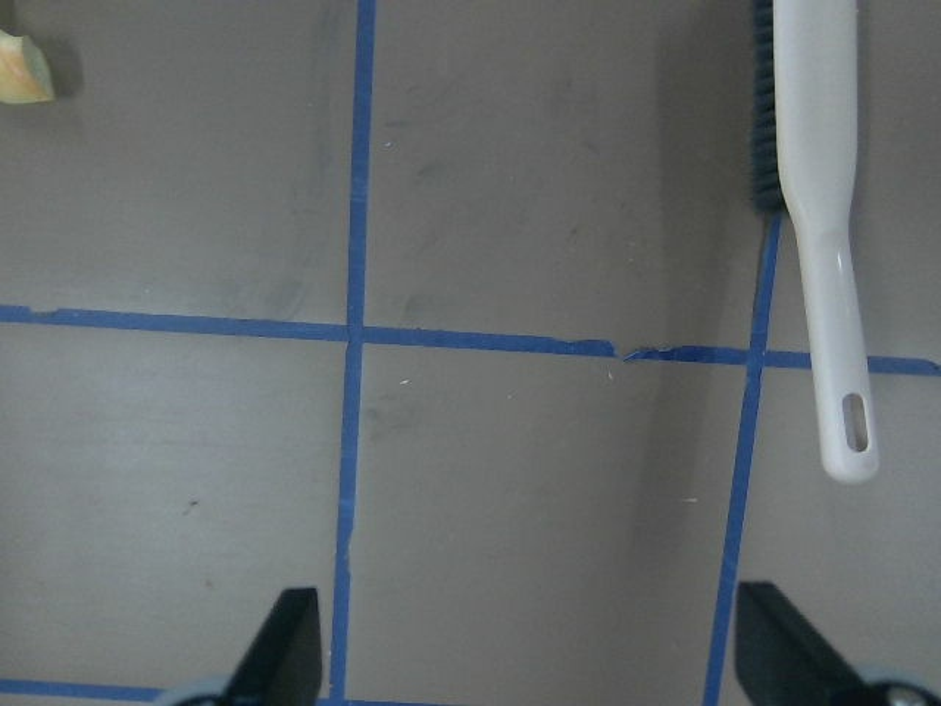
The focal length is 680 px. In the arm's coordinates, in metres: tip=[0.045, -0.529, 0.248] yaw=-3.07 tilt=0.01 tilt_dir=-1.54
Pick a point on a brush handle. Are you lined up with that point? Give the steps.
Brush handle: pixel (838, 349)
Spot straight below the gripper: (495, 415)
Offset right in the picture ~ 0.165 m
Offset up in the picture ~ 0.043 m
Picture right, in the arm's axes = (cos(yaw), sin(yaw)) = (cos(-3.07), sin(-3.07)) = (-0.997, -0.072)
Picture up, in the arm's axes = (-sin(yaw), cos(yaw)) = (0.072, -0.997)
Move = offset right * picture right + offset up * picture up = 0.165 * (-0.997, -0.072) + 0.043 * (0.072, -0.997) = (-0.161, -0.055) m
New position = tip + move = (0.045, -0.529) + (-0.161, -0.055) = (-0.116, -0.584) m
Distance to move = sqrt((-0.161)**2 + (-0.055)**2) = 0.170 m
Lined up (within 0.02 m)? 0.170 >= 0.02, so no
